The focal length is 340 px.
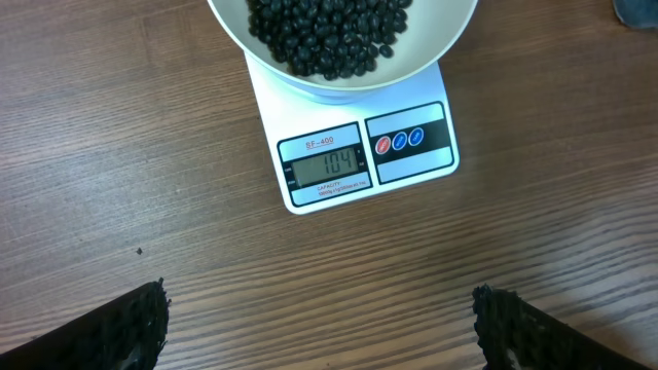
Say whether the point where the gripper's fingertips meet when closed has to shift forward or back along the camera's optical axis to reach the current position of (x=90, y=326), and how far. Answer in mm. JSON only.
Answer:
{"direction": "back", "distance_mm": 28}

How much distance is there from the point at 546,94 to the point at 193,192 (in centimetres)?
33.0

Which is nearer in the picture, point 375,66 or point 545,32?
point 375,66

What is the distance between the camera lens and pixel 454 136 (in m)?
0.280

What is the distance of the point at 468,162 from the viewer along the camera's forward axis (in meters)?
0.300

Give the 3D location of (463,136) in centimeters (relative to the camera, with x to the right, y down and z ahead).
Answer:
(12.0, -4.5, 30.0)

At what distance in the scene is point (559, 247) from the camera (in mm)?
307

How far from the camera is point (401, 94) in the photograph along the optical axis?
272 millimetres

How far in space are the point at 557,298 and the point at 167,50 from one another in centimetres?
41.2

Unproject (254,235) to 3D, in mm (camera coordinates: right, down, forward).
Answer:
(-65, 43, 283)

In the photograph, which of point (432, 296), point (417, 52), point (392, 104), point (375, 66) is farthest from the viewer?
point (432, 296)

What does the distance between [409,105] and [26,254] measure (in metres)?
0.334

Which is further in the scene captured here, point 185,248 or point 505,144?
point 505,144

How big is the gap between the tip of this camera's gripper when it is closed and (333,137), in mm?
188

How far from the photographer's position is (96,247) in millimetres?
272

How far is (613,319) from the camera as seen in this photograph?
310mm

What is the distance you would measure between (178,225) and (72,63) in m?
0.160

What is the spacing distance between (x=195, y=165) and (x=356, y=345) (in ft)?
0.679

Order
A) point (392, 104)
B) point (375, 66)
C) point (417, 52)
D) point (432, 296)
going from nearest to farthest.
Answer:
point (417, 52) < point (375, 66) < point (392, 104) < point (432, 296)

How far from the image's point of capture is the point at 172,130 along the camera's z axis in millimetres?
278

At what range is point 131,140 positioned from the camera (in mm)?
276

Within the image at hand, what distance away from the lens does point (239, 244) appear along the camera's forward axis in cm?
28.2

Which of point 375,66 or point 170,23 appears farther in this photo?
point 170,23

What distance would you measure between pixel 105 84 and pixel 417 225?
29.1 centimetres

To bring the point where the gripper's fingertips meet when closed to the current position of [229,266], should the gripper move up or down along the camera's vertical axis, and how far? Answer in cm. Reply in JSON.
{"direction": "down", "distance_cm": 3.5}

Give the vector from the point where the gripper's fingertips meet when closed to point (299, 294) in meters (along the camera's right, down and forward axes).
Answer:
(-0.026, 0.059, 0.191)

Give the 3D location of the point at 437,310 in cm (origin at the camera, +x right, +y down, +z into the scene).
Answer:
(9.5, 11.2, 29.6)
